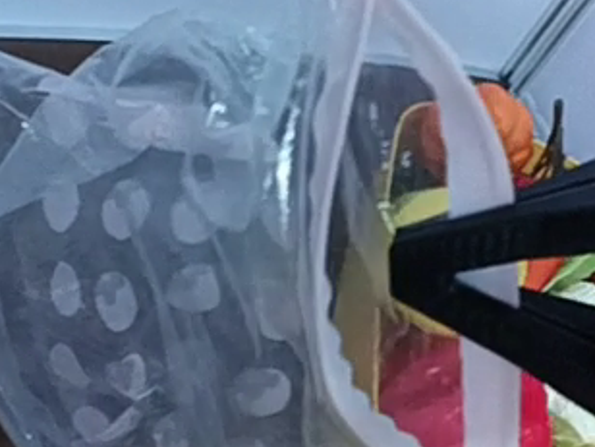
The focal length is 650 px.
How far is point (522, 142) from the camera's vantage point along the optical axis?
417 millimetres

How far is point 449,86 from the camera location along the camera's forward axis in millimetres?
133

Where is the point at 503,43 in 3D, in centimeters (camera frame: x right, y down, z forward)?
(24.4, -22.1, 73.9)

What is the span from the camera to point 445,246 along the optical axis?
0.139m

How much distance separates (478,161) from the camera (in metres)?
0.135

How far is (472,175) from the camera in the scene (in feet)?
0.448

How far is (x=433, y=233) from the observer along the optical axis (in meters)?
0.140

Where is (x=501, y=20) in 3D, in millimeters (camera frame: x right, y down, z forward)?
(230, -239, 704)

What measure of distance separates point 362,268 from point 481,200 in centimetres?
3.9

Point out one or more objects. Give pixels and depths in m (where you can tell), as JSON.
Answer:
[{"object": "zipper", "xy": [462, 173], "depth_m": 0.138}, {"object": "clear zip-top bag", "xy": [143, 291]}]

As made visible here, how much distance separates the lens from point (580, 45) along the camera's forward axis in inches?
27.47

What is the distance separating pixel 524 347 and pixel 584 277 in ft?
0.990

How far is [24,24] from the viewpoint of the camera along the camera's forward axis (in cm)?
53.6
